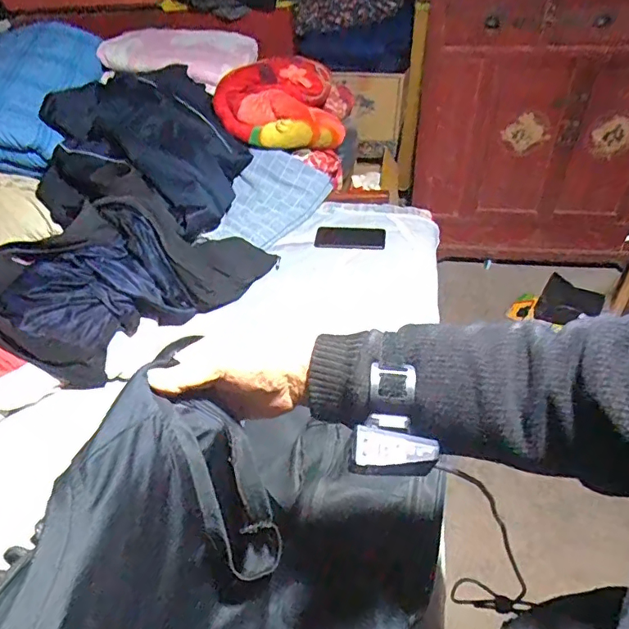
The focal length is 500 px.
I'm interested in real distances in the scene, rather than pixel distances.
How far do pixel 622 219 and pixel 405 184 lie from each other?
820mm

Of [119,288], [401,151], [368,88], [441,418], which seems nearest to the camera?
[441,418]

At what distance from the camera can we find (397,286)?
4.298 ft

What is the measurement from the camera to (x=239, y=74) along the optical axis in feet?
4.042

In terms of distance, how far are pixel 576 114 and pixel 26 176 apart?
1.796m

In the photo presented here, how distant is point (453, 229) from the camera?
82.72 inches

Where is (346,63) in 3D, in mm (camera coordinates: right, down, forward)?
(117, -910, 1821)

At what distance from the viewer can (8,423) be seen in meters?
0.885

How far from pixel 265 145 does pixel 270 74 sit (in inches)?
6.69

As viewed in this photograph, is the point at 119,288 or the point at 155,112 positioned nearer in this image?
the point at 119,288

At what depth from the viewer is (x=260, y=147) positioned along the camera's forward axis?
4.279 feet

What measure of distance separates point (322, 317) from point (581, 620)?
3.301ft

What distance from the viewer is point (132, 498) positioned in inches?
13.78

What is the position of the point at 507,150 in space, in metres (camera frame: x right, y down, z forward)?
(0.670, -0.571, 1.746)

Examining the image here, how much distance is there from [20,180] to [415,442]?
123.0 centimetres

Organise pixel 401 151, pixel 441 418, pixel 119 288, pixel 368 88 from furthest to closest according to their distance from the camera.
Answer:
pixel 401 151 → pixel 368 88 → pixel 119 288 → pixel 441 418

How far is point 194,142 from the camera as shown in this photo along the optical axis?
1.221m

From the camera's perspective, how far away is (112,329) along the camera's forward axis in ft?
3.065

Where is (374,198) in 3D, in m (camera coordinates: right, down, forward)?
(0.156, -0.301, 1.303)

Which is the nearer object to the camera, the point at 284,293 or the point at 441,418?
the point at 441,418

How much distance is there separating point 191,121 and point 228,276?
442mm

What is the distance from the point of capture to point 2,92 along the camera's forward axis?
1192mm

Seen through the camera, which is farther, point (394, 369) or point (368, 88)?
point (368, 88)
